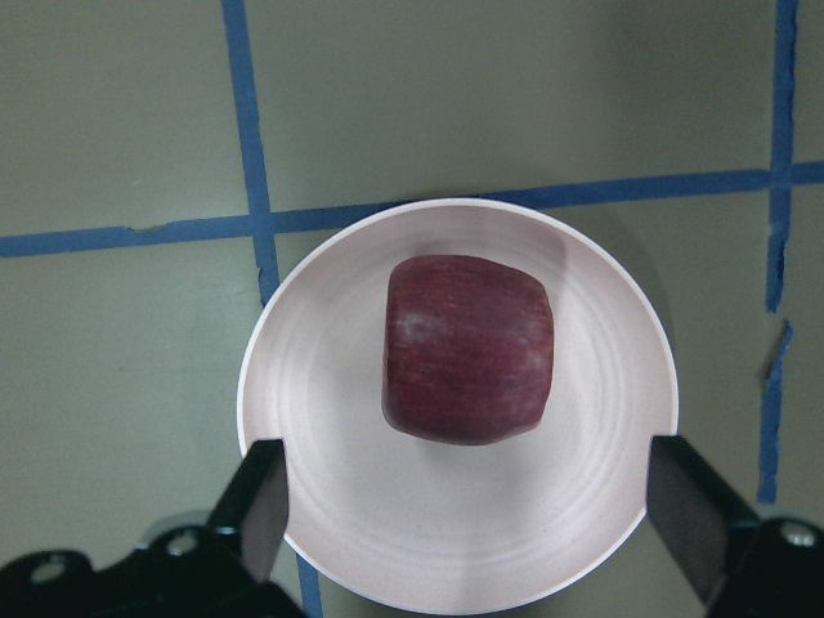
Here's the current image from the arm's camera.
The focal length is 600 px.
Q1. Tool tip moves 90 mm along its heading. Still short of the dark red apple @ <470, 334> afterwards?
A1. no

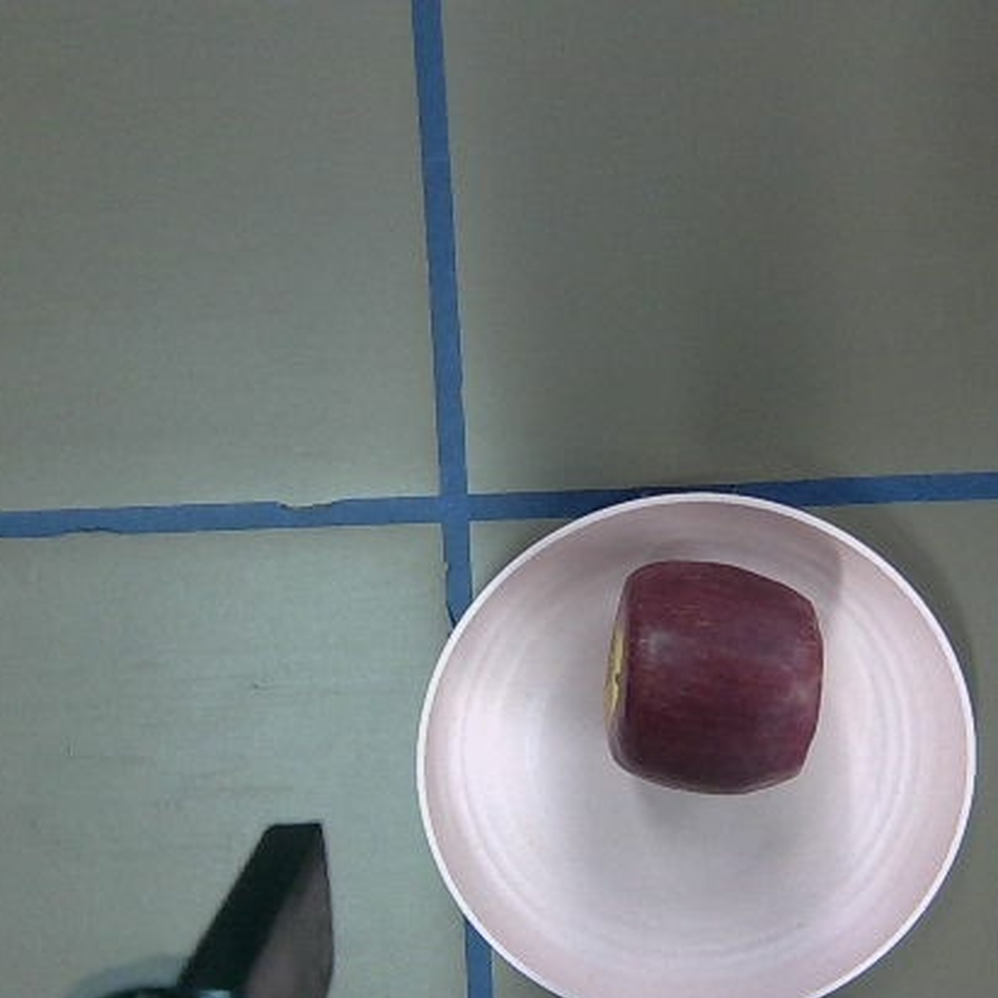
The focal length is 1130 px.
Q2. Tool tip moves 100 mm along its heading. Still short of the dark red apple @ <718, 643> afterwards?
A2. yes

